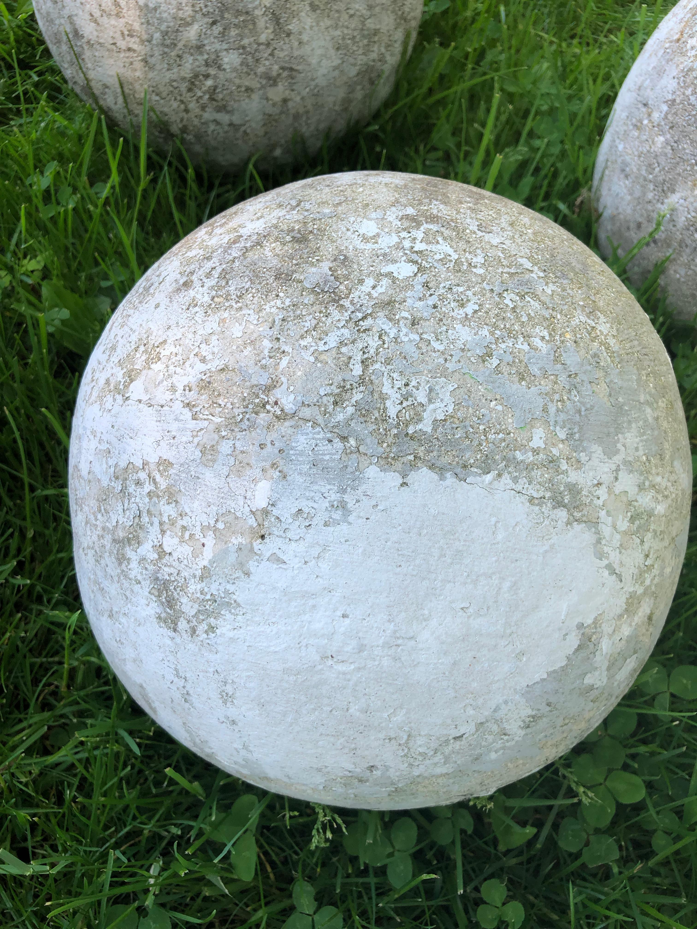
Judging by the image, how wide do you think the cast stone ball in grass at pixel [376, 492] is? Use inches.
Best guess: 10 inches.

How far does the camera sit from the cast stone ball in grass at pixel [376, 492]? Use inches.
17 inches.

